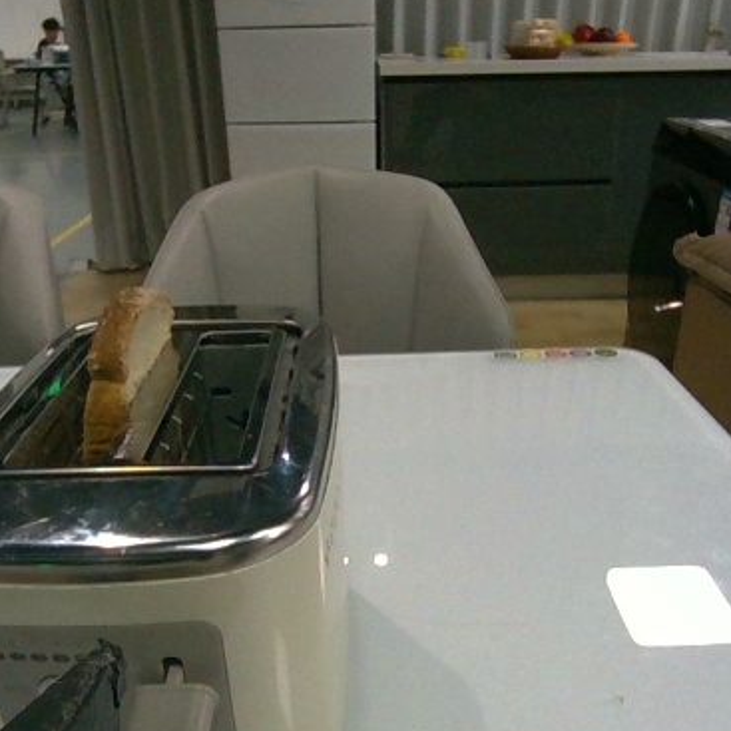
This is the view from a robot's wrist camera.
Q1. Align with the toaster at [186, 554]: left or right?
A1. Left.

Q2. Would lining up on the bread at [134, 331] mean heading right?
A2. No.

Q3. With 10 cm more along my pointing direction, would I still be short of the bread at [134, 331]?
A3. Yes.

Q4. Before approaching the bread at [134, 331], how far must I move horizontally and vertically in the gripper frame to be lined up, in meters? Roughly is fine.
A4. 0.10 m to the left / 0.05 m down.

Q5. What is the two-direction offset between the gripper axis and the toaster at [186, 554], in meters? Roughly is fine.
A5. 0.06 m to the left / 0.08 m down.

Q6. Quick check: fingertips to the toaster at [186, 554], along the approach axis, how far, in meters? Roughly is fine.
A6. 0.13 m.

